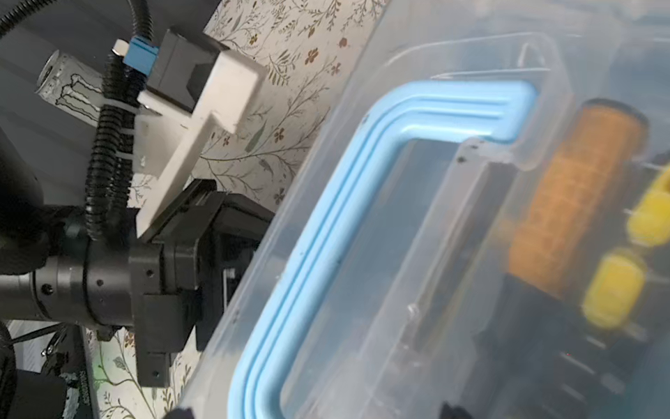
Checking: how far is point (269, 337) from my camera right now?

17.7 centimeters

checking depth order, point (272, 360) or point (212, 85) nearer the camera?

point (272, 360)

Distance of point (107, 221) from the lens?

21.3 centimeters

